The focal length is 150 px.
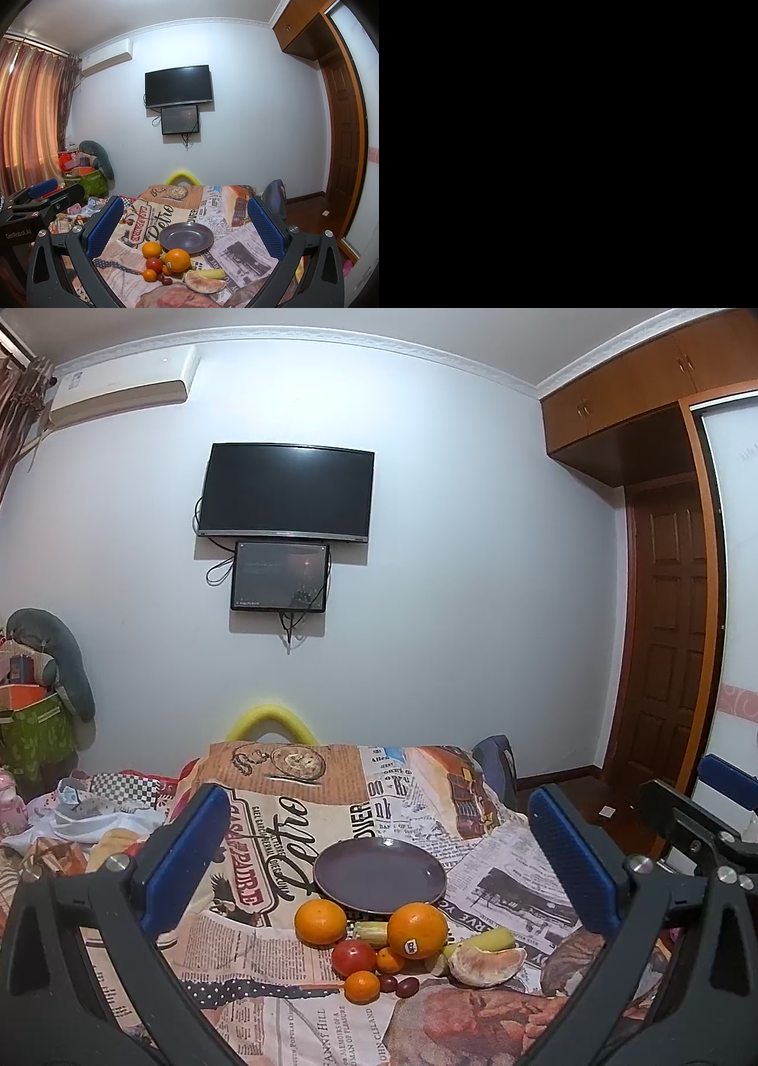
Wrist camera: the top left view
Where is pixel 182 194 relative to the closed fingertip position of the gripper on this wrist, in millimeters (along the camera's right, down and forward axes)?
(-17, 181, 705)

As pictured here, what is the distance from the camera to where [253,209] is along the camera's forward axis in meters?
0.102

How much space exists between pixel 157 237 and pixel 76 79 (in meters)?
2.533

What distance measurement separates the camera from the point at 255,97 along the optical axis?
4.633ft

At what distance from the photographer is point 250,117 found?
1456mm

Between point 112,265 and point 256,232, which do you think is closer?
point 112,265

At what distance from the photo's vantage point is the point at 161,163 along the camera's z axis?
164.9 cm

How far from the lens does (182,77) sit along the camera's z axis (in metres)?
1.414

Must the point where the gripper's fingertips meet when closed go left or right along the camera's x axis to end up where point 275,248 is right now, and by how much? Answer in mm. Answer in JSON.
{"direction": "right", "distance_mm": 54}

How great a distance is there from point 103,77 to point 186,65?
3.792 feet

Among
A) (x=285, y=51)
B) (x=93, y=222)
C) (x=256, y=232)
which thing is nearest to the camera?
(x=93, y=222)

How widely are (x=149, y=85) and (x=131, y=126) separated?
0.525 meters

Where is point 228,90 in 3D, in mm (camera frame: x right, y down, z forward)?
(471, -730, 1442)

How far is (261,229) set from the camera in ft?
0.281

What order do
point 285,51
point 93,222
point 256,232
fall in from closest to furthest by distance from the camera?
point 93,222
point 256,232
point 285,51

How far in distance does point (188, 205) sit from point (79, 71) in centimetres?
254.1

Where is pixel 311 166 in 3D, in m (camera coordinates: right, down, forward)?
(1.680, 0.127, 1.424)

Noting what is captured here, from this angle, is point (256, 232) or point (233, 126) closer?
point (256, 232)

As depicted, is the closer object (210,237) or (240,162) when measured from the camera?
(210,237)

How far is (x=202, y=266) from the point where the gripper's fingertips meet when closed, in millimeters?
355

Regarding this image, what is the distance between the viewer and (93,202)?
775mm

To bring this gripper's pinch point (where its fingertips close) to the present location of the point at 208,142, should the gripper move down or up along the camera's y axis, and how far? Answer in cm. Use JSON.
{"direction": "up", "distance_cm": 19.4}

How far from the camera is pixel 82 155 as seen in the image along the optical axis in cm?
151.2

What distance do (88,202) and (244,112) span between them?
5.373 ft

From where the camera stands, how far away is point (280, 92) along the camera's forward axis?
1355 millimetres

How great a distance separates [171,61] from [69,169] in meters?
1.751

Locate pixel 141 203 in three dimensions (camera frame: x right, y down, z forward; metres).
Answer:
(-0.228, 0.246, 0.717)
